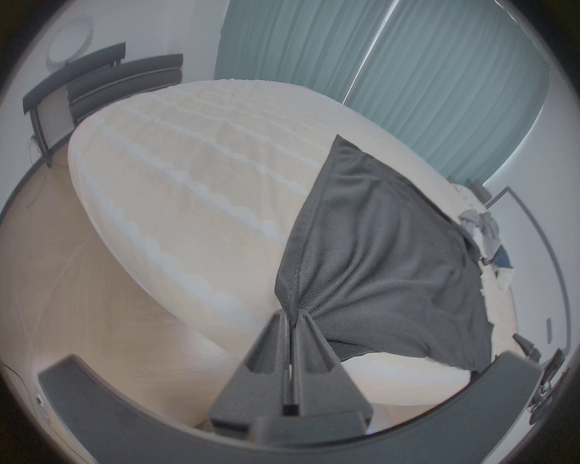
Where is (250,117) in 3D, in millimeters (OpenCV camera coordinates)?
(-79, -231, 269)

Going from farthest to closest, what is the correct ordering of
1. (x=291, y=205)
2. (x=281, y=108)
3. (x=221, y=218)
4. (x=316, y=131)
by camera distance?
1. (x=281, y=108)
2. (x=316, y=131)
3. (x=291, y=205)
4. (x=221, y=218)

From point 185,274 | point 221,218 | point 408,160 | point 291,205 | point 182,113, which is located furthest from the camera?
point 408,160

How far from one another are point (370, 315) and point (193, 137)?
0.304m

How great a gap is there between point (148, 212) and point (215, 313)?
11.1 cm

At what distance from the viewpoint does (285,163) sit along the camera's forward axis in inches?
8.40

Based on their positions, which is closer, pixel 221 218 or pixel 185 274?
pixel 185 274

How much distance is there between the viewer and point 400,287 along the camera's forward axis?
0.139 m

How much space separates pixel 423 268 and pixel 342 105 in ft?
3.903

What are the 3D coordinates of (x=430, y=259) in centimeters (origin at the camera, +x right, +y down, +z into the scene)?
(20.6, 4.0, 17.9)

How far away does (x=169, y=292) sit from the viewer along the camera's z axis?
0.331 ft

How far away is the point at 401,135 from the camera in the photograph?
1.133 meters

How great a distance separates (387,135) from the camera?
0.796 meters

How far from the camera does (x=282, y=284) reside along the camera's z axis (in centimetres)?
11.2

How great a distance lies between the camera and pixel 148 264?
10.1cm

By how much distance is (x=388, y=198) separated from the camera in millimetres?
226

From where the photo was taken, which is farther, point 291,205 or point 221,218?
point 291,205

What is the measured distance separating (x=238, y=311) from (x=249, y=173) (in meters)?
0.148

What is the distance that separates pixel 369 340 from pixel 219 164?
24.1 centimetres

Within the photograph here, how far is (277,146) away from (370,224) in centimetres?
18.2

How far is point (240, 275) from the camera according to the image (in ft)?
0.383

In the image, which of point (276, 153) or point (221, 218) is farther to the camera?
point (276, 153)

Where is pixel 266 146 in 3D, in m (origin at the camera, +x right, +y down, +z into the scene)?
(-0.036, -0.131, 0.222)
